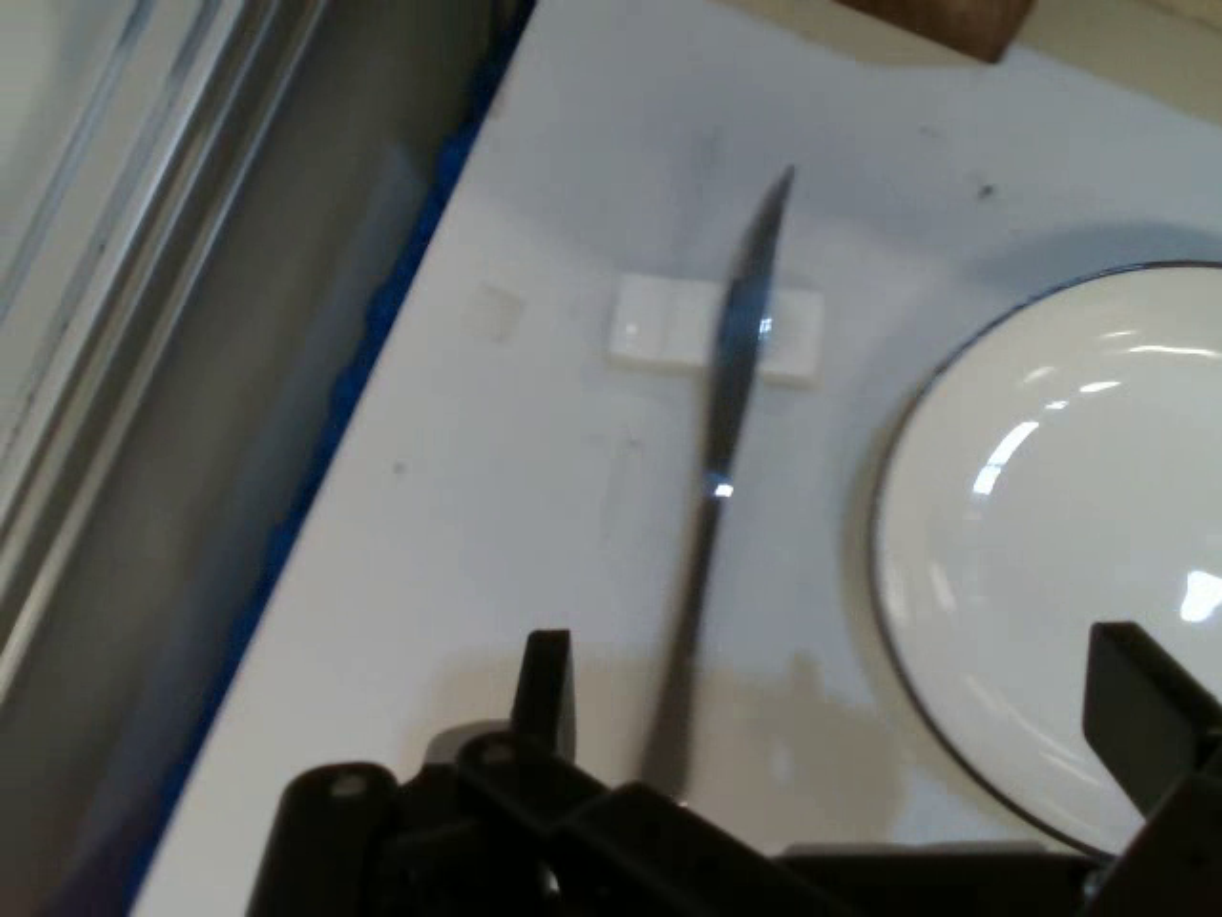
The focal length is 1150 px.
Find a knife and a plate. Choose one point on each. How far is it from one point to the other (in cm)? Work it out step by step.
Knife: at (726, 459), depth ≈ 40.7 cm
Plate: at (1070, 556), depth ≈ 37.3 cm
Difference in the image plane ≈ 11.1 cm
Depth difference = 40.7 - 37.3 = 3.4 cm
Straight-line distance = √(difference in the image plane² + depth difference²) = √(11.1² + 3.4²) = 11.6 cm
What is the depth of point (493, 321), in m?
0.44
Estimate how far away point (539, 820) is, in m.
0.11
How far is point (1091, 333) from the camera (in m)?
0.37
